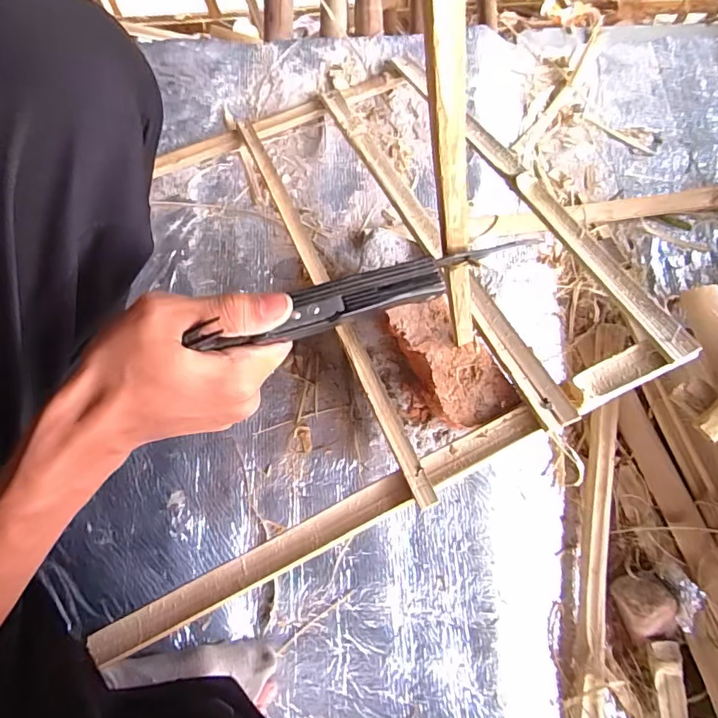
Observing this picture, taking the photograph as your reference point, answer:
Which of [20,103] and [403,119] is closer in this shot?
[20,103]

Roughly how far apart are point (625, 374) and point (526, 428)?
88 millimetres

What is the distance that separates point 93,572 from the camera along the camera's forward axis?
0.480 meters

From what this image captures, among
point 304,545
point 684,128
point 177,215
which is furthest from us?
point 684,128

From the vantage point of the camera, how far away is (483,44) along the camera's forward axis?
0.648 m

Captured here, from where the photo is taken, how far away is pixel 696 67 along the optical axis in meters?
0.668

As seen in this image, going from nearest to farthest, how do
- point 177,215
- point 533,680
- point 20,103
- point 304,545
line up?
point 20,103 → point 304,545 → point 533,680 → point 177,215

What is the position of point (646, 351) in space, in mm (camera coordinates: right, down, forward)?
(226, -6, 377)

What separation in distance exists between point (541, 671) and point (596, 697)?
4.9 centimetres

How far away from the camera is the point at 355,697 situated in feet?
1.493

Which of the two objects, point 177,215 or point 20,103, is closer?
point 20,103

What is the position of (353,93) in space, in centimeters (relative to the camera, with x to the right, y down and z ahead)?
(-0.7, -34.5, 62.3)

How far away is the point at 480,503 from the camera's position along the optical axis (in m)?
0.496

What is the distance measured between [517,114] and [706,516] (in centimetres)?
53.5

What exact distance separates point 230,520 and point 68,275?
0.314 meters

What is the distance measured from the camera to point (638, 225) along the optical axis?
607 mm

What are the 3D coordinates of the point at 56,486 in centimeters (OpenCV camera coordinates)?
(-15.5, 6.5, 24.5)

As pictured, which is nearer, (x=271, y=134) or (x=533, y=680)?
(x=533, y=680)

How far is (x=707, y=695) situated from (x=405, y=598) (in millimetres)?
290

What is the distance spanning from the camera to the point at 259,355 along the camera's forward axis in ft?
0.881

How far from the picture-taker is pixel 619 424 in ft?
1.743

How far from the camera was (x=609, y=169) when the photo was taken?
63.2cm

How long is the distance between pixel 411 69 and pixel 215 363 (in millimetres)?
546
